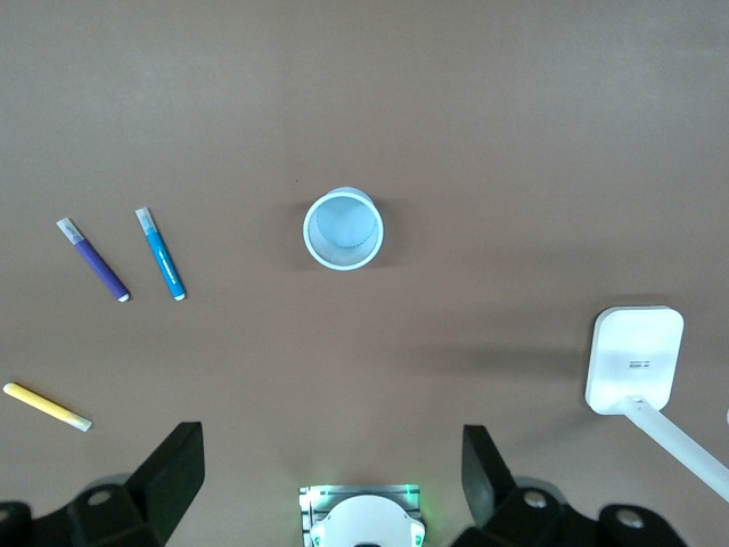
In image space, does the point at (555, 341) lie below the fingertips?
No.
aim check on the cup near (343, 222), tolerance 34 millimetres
no
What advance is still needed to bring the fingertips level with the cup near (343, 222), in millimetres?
Close to 431 millimetres.
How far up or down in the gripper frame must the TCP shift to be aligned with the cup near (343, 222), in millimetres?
Move 80 millimetres up.
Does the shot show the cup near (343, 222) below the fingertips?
No.
